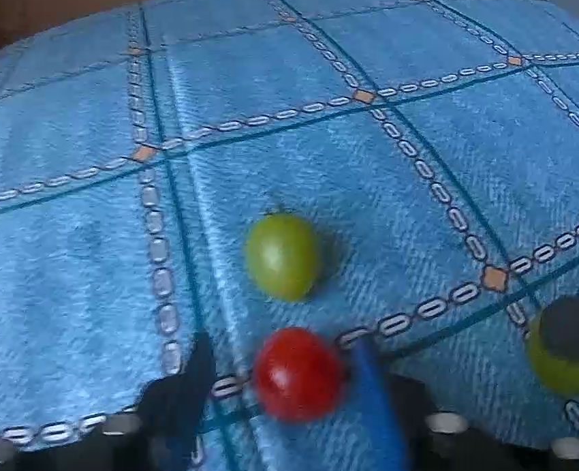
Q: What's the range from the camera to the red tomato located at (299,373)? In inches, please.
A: Estimated at 4.4 inches.
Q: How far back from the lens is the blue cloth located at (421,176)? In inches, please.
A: Estimated at 7.5 inches.
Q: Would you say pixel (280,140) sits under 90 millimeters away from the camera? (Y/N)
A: N
